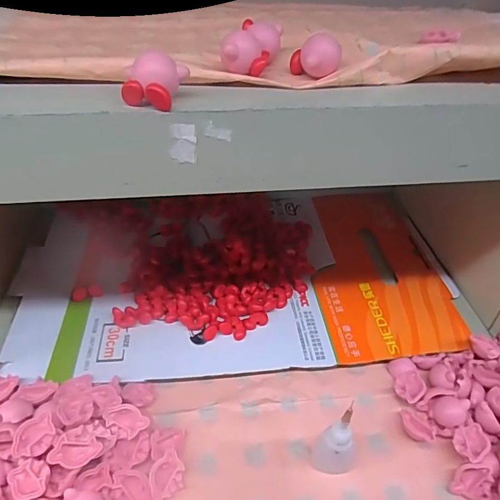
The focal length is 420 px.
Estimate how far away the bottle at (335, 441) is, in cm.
33.6
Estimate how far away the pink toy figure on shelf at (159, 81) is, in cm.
25.2
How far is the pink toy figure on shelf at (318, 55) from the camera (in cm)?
29.5
